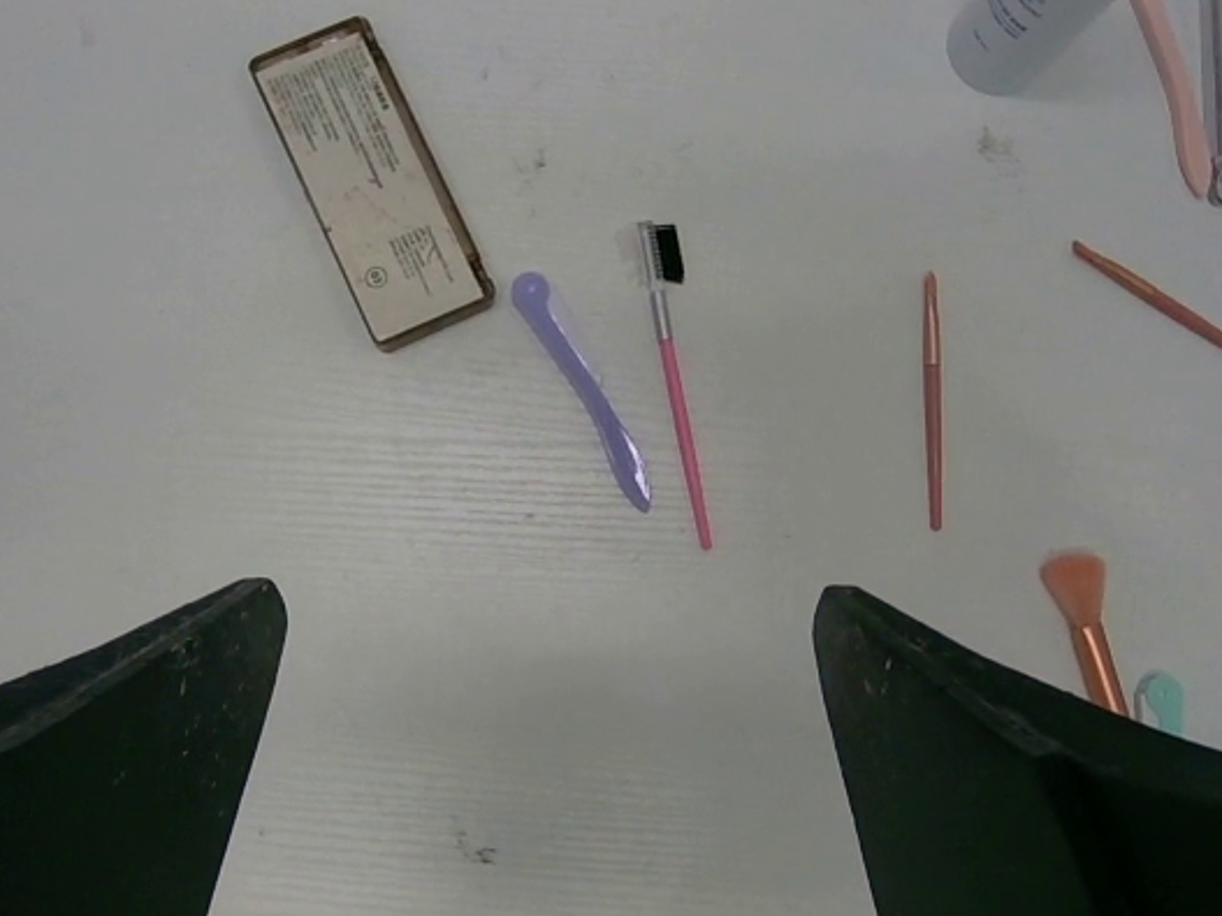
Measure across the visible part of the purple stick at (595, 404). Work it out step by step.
True span ≈ 10.3 cm
Edge pixels: (520, 274), (651, 499)
Span in the image = √((651 - 520)² + (499 - 274)²) = 260 px
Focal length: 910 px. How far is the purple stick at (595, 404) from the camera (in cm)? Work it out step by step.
Depth = focal length · true span / span in the image = 910 · 10.3 / 260 = 36.0 cm
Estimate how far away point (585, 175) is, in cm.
37.0
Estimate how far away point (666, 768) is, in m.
0.348
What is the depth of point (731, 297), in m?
0.368
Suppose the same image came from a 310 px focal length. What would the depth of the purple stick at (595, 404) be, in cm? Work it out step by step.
Depth = focal length · true span / span in the image = 310 · 10.3 / 260 = 12.3 cm
